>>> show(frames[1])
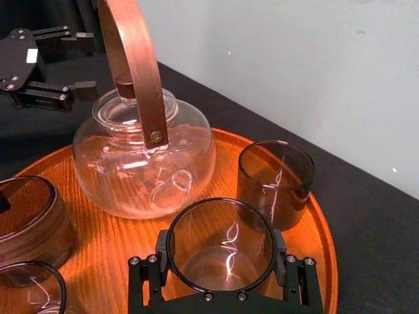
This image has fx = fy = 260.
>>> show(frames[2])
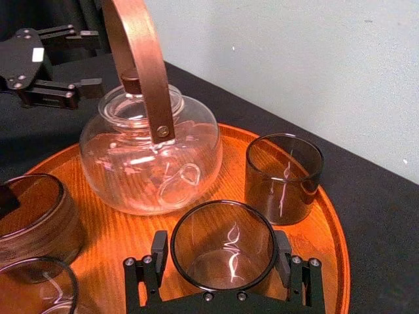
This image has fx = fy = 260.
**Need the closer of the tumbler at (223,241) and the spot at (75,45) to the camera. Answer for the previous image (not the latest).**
tumbler at (223,241)

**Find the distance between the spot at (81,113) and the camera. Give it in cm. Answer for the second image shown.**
43.7

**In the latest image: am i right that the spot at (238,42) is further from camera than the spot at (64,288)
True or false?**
true

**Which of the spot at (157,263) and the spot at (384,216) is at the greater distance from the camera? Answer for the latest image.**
spot at (384,216)

